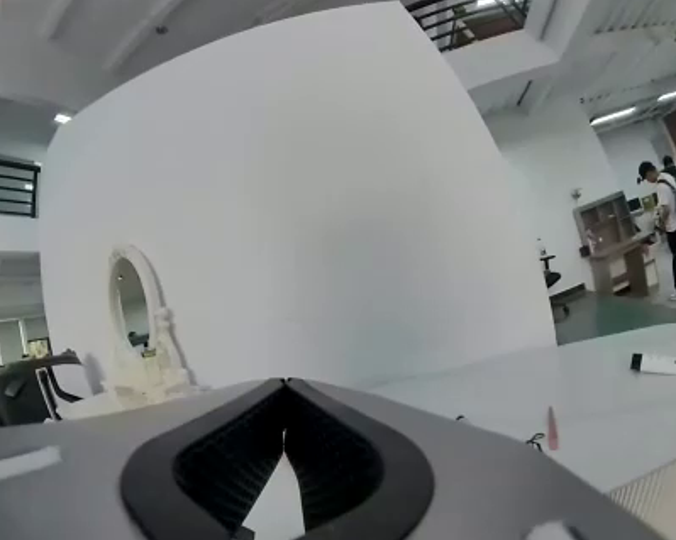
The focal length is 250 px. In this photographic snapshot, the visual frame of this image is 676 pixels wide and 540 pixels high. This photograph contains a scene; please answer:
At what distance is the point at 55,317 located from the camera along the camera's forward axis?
1586mm

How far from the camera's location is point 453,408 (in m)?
0.53

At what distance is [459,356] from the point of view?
2.382 ft

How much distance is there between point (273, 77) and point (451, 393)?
1232 mm

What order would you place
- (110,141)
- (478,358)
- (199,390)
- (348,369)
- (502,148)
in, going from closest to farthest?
(478,358) < (348,369) < (199,390) < (110,141) < (502,148)

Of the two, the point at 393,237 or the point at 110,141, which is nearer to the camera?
the point at 393,237

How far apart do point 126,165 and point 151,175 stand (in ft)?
1.07

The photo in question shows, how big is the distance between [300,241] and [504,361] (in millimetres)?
714

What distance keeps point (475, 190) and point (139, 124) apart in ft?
5.68

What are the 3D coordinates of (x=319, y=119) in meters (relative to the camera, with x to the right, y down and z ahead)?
(-0.051, -0.527, 0.819)

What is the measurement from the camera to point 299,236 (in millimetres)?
852

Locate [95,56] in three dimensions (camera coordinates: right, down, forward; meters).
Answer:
(-4.347, -4.103, 2.566)

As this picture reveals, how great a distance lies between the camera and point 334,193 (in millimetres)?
814

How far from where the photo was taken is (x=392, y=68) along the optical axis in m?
0.74

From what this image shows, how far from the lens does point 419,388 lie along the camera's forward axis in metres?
0.67

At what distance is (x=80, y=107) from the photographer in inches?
108.99

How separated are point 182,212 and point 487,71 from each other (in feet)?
9.20

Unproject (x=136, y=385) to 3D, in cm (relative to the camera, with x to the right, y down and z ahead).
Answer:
(-95.3, 58.1, 95.0)

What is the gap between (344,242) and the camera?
2.658ft

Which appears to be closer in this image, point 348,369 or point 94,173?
point 348,369

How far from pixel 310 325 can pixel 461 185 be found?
63.8 centimetres

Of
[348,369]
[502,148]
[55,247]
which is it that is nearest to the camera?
[348,369]

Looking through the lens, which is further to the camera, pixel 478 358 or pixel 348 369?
pixel 348 369
